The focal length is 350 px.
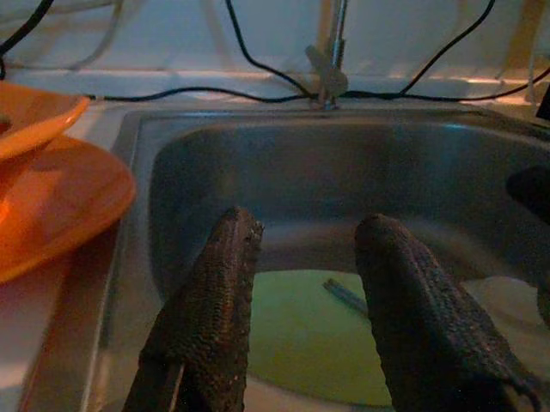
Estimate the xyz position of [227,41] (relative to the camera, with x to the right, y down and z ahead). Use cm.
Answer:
(-6.5, -21.5, 44.7)

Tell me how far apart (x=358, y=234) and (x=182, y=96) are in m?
0.419

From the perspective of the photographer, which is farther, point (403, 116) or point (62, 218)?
point (403, 116)

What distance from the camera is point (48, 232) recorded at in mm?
174

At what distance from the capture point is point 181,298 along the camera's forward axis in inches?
2.61

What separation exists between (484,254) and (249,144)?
13.81 inches

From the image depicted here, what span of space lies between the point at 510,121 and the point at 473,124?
0.203 ft

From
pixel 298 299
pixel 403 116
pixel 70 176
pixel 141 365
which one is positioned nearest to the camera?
pixel 141 365

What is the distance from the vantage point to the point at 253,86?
0.474 meters

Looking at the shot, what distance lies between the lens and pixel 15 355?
13.0 centimetres

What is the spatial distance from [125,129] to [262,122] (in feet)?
0.502

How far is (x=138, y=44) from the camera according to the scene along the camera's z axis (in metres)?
0.424

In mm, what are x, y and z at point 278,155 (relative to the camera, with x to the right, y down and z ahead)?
(2, -64, 434)

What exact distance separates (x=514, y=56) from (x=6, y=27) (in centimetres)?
73.7

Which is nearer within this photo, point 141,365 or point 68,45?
point 141,365

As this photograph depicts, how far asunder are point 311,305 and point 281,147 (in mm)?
192

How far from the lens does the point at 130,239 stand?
19.4 cm

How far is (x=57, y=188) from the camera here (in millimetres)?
206

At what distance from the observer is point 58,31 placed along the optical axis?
39.2 cm

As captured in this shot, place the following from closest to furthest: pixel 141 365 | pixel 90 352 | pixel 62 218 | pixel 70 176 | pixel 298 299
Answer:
pixel 141 365 < pixel 90 352 < pixel 62 218 < pixel 70 176 < pixel 298 299

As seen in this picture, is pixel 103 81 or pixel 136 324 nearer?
pixel 136 324

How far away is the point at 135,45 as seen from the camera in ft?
1.393

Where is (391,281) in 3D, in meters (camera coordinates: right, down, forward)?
(0.025, 0.016, 0.075)
